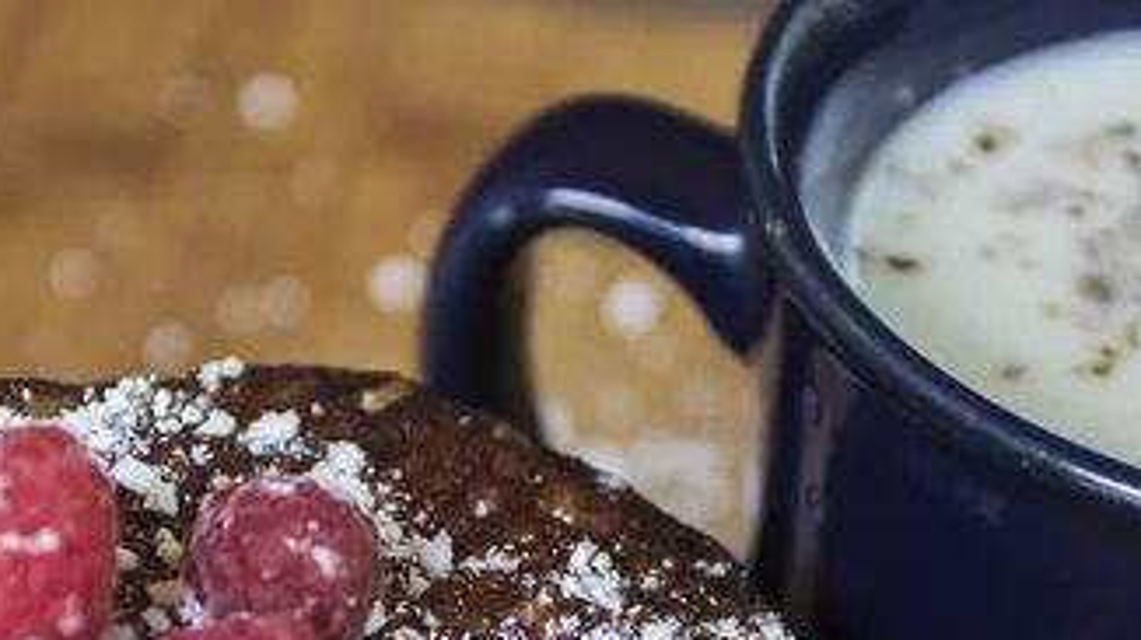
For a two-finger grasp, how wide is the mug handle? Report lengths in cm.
3.2 cm.
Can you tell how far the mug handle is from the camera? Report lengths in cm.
33.3 cm.
